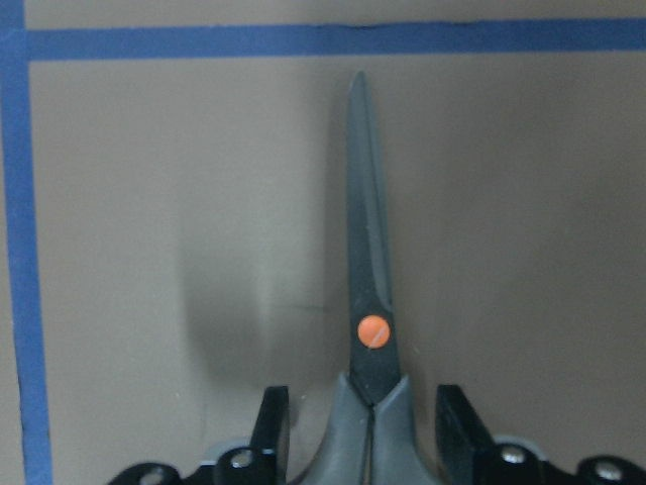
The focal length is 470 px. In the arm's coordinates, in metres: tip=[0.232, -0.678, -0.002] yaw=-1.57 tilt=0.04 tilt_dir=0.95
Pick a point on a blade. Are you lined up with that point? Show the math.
Blade: pixel (373, 363)
Where the gripper would land: (361, 411)
Gap right in the image ≈ 0.003 m
Gap up in the image ≈ 0.022 m
Image right, in the arm's axes = (cos(yaw), sin(yaw)) = (cos(-1.57), sin(-1.57)) = (0.001, -1.000)
Image up, in the arm's axes = (-sin(yaw), cos(yaw)) = (1.000, 0.001)
Move = gap right × image right + gap up × image up = 0.003 × (0.001, -1.000) + 0.022 × (1.000, 0.001) = (0.022, -0.003) m
Goal = tip + move = (0.232, -0.678) + (0.022, -0.003) = (0.254, -0.681) m
Length of the move = √(0.022² + (-0.003)²) = 0.022 m
Lined up (within 0.02 m)? 0.022 ≥ 0.02, so no
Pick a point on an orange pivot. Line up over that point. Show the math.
Orange pivot: pixel (373, 328)
Where the gripper would land: (361, 411)
Gap right in the image ≈ 0.003 m
Gap up in the image ≈ 0.032 m
Image right, in the arm's axes = (cos(yaw), sin(yaw)) = (cos(-1.57), sin(-1.57)) = (0.001, -1.000)
Image up, in the arm's axes = (-sin(yaw), cos(yaw)) = (1.000, 0.001)
Move = gap right × image right + gap up × image up = 0.003 × (0.001, -1.000) + 0.032 × (1.000, 0.001) = (0.032, -0.003) m
Goal = tip + move = (0.232, -0.678) + (0.032, -0.003) = (0.264, -0.681) m
Length of the move = √(0.032² + (-0.003)²) = 0.032 m
Lined up before the move (within 0.02 m)? 0.032 ≥ 0.02, so no
